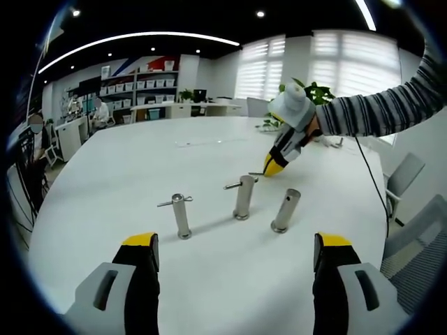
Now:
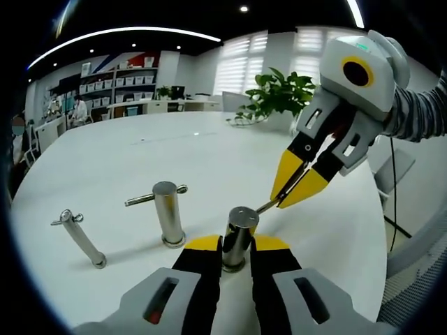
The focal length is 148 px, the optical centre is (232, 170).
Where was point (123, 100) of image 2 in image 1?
[145, 103]
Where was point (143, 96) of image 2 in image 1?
[165, 99]
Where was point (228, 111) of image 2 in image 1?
[252, 116]
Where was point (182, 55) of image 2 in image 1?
[202, 59]
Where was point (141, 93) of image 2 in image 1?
[162, 96]
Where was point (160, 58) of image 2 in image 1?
[181, 61]
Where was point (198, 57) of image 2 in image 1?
[217, 61]
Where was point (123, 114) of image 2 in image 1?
[145, 116]
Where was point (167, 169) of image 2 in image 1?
[220, 169]
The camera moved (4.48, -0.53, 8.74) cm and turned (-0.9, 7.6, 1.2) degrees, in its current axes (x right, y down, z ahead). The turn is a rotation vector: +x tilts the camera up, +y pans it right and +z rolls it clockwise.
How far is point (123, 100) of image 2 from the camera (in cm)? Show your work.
Same point in image 1: (145, 103)
Lens distortion: too large to triangulate
Depth by eye ≈ 338.8 cm
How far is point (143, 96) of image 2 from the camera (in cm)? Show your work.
Same point in image 1: (165, 99)
Lens distortion: too large to triangulate
Depth by eye ≈ 378.1 cm
